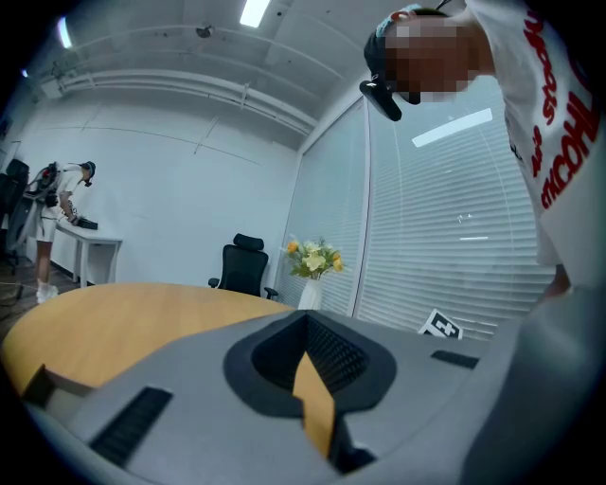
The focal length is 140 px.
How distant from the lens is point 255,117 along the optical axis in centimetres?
163.4

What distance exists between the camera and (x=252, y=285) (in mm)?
1408

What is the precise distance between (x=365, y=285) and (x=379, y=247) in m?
0.172

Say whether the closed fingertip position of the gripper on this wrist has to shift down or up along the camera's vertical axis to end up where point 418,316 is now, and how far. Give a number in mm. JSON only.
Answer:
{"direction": "down", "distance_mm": 184}

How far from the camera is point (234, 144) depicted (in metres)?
1.504

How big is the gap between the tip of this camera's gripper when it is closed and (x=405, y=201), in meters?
0.580

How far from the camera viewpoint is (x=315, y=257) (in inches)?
17.04

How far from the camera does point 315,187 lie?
1150 millimetres

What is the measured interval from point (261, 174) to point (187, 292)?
1596mm

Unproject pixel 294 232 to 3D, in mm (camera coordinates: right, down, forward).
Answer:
(-89, -99, 1316)

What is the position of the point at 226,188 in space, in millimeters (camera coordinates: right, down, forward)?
(-889, -640, 1472)

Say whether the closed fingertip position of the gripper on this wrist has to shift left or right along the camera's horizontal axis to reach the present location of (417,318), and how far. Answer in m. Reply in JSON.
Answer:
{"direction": "right", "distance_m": 0.358}

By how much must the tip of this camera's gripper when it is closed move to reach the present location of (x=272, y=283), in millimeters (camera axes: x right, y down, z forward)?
(-349, 389, 1389)

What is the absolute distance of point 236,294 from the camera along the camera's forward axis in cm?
68.2

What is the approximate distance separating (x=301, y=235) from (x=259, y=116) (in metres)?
2.022

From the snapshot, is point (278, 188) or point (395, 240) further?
point (278, 188)

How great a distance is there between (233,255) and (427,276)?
59.30 inches

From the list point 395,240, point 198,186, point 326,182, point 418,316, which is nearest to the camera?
point 418,316

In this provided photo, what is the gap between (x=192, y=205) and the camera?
1.289 meters

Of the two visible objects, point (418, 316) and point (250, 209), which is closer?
point (418, 316)

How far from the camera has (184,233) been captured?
1.245 metres

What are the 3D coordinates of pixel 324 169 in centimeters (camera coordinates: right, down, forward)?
(17.3, -62.0, 110.3)

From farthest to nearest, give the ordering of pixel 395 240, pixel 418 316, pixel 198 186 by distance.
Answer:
pixel 198 186, pixel 395 240, pixel 418 316

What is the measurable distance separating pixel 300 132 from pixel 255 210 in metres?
1.236

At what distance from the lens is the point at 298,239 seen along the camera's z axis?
120.9 centimetres

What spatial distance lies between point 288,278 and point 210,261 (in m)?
0.883
